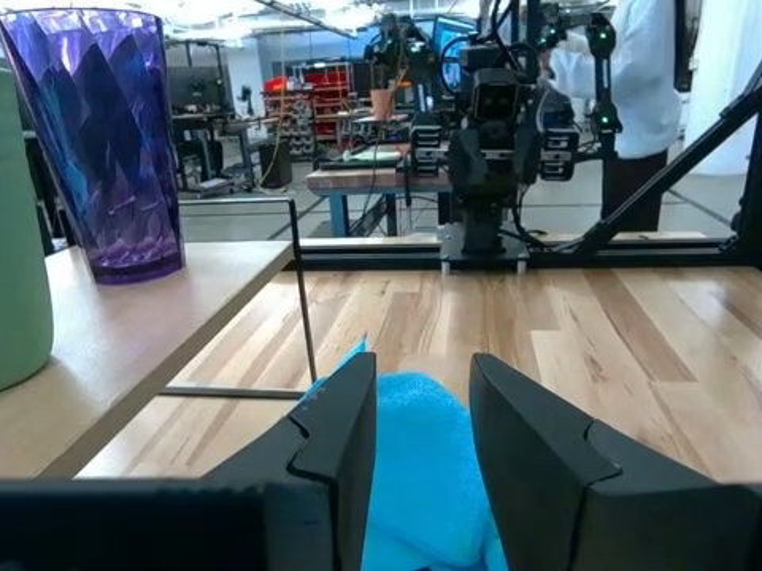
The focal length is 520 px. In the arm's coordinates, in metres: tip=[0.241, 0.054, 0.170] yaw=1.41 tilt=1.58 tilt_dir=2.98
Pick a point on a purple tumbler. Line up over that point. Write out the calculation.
Purple tumbler: pixel (86, 54)
Going straight down, the gripper lands: below the picture
Error right in the picture ≈ -0.169 m
Error up in the picture ≈ 0.214 m
Picture right, in the arm's axes = (cos(yaw), sin(yaw)) = (cos(1.41), sin(1.41)) = (0.160, 0.987)
Picture up, in the arm's axes = (-sin(yaw), cos(yaw)) = (-0.987, 0.160)
Move = error right × picture right + error up × picture up = -0.169 × (0.160, 0.987) + 0.214 × (-0.987, 0.160) = (-0.238, -0.133) m
Goal = tip + move = (0.241, 0.054) + (-0.238, -0.133) = (0.003, -0.079) m
Length of the move = √((-0.238)² + (-0.133)²) = 0.273 m
Already lined up (within 0.02 m)? 0.273 ≥ 0.02, so no
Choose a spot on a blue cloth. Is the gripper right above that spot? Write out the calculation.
Blue cloth: pixel (432, 530)
Going straight down, the gripper lands: below the picture
Error right in the picture ≈ 0.005 m
Error up in the picture ≈ 0.128 m
Picture right, in the arm's axes = (cos(yaw), sin(yaw)) = (cos(1.41), sin(1.41)) = (0.160, 0.987)
Picture up, in the arm's axes = (-sin(yaw), cos(yaw)) = (-0.987, 0.160)
Move = error right × picture right + error up × picture up = 0.005 × (0.160, 0.987) + 0.128 × (-0.987, 0.160) = (-0.126, 0.025) m
Goal = tip + move = (0.241, 0.054) + (-0.126, 0.025) = (0.115, 0.079) m
Length of the move = √((-0.126)² + 0.025²) = 0.128 m
Lined up (within 0.02 m)? 0.128 ≥ 0.02, so no
